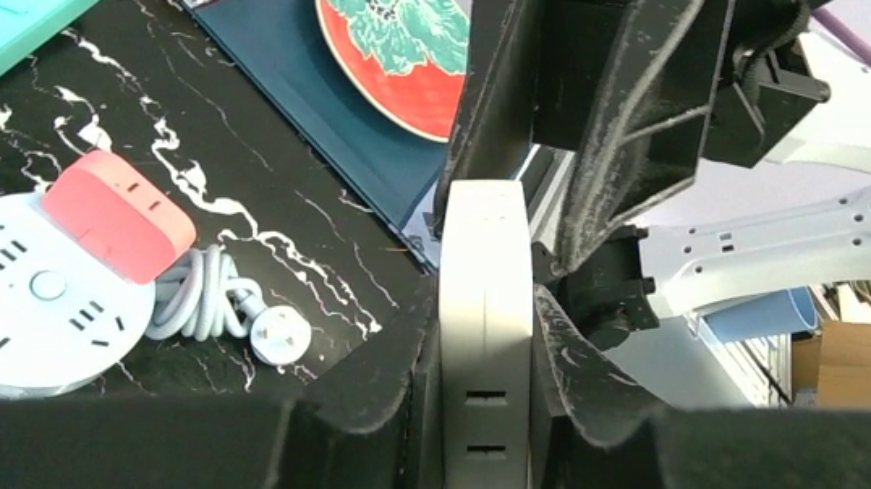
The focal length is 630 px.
the plug @ column 114, row 212 width across: 6.5 cm
the white power strip @ column 60, row 318 z-depth: 30.8 cm
